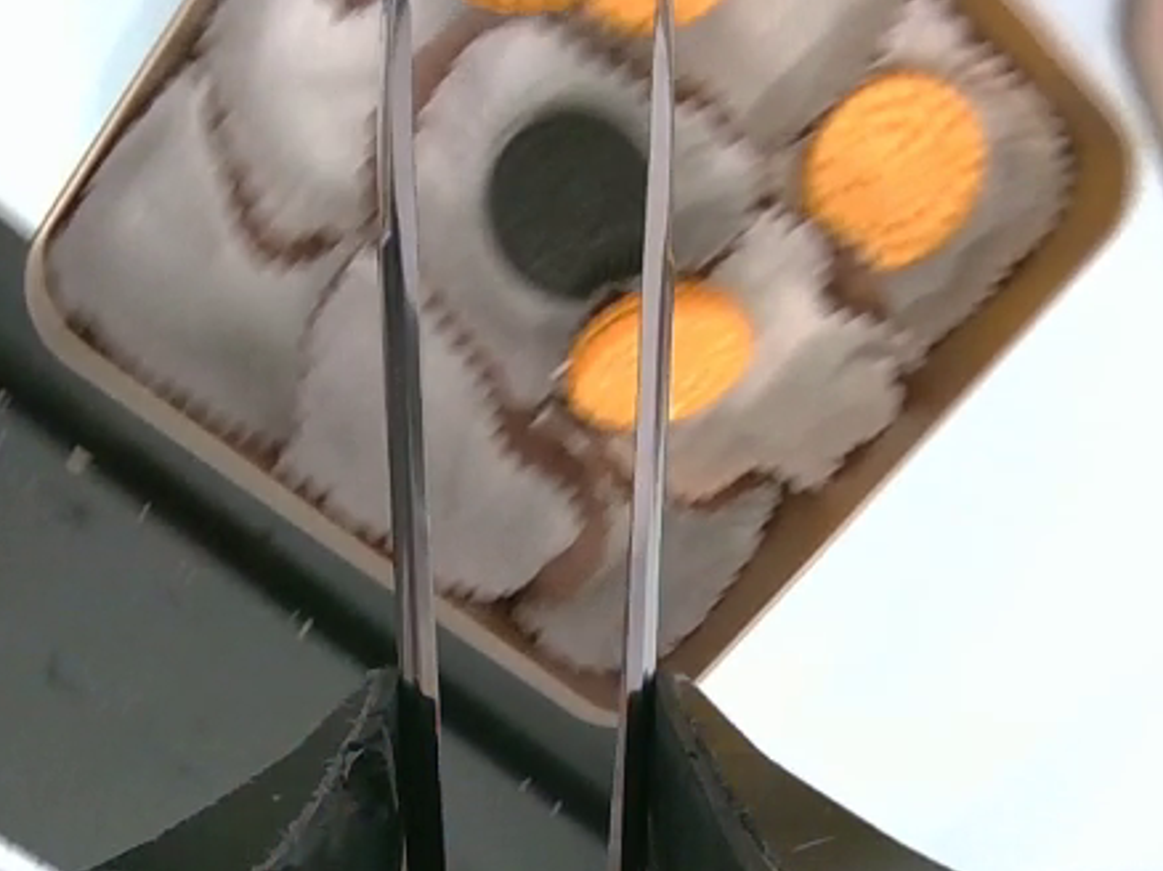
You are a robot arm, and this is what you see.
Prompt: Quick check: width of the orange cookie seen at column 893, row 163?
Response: 4.6 cm

